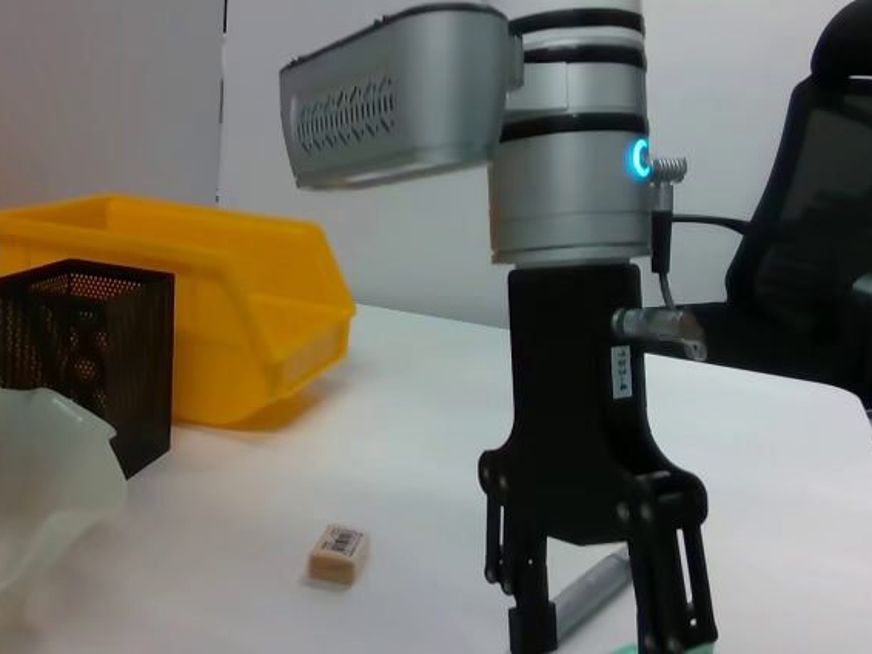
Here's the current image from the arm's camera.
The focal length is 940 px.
Edge to edge, the small rectangular eraser @ (338, 554) spans 25 millimetres.
From where the picture was taken, the yellow bin @ (256, 256) is about 694 millimetres away.
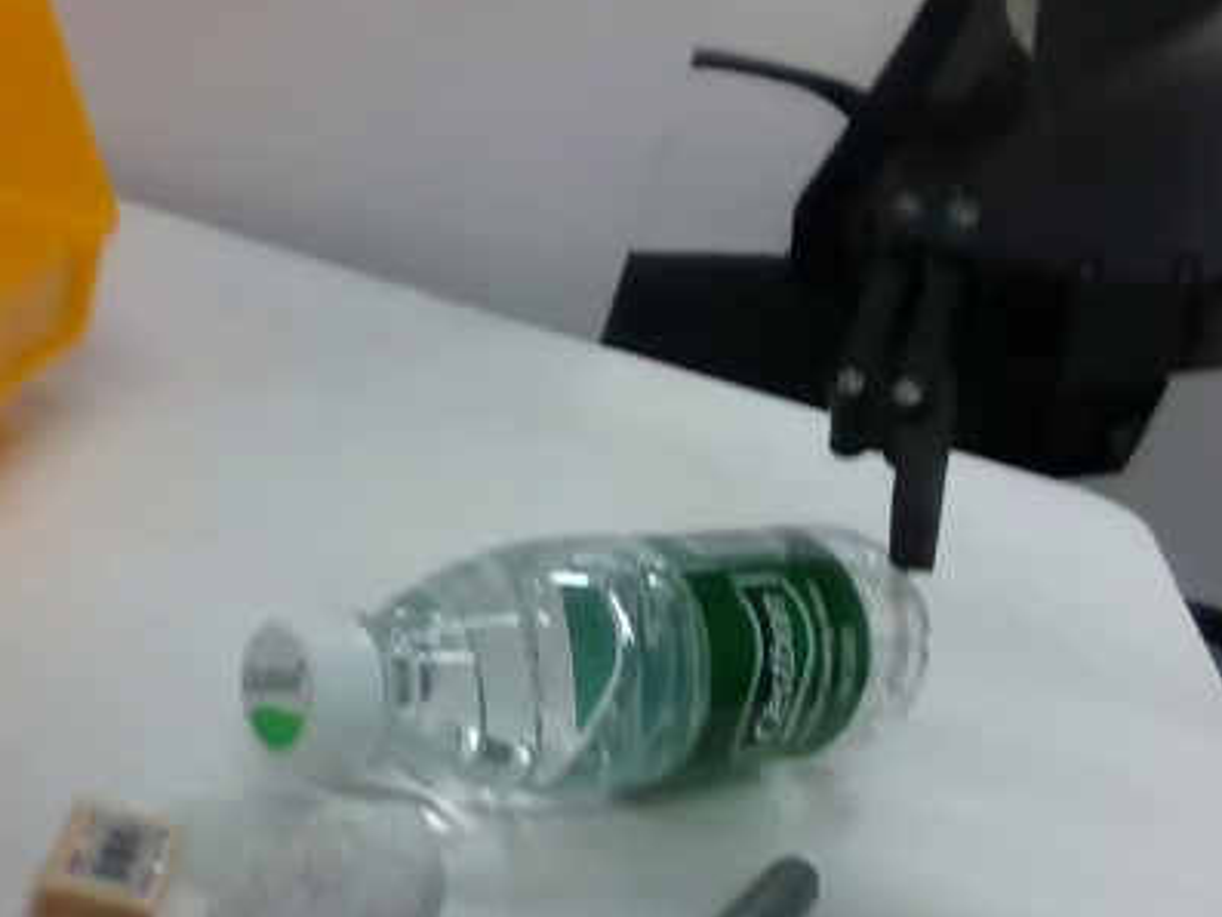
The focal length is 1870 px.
Edge to edge, the bottle @ (583, 666) spans 58 millimetres.
From where the picture was taken, the bottle @ (583, 666) is about 400 millimetres away.
